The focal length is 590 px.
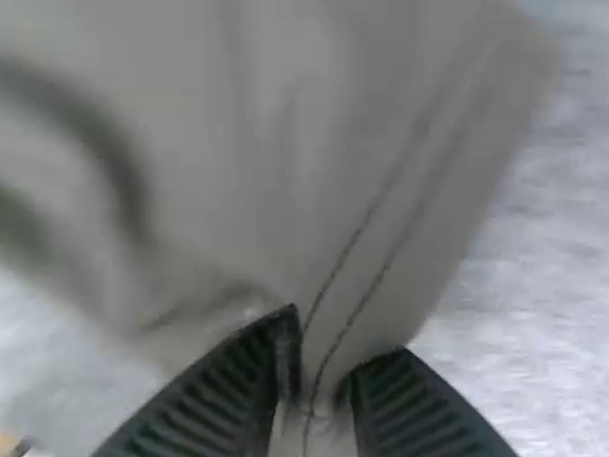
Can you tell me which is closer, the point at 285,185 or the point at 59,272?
the point at 285,185

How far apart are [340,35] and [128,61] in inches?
2.15

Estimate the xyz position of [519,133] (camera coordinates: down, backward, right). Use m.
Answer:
(-0.025, -0.153, 0.057)

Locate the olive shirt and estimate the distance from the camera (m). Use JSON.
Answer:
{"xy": [254, 112], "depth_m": 0.148}

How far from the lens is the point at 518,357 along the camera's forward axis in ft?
0.630

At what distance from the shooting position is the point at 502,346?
0.627 ft

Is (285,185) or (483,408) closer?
(285,185)

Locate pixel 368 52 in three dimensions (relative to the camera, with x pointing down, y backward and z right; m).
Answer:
(-0.041, -0.137, 0.015)

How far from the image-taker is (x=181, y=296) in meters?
0.173

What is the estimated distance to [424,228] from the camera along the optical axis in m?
0.151

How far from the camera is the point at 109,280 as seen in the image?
0.567ft

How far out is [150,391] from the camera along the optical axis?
0.222 meters

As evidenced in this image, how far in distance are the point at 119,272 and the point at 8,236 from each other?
33mm

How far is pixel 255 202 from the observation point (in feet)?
0.512

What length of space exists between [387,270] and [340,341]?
31 millimetres

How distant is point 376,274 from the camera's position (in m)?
0.148

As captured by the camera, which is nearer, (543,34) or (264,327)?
(264,327)
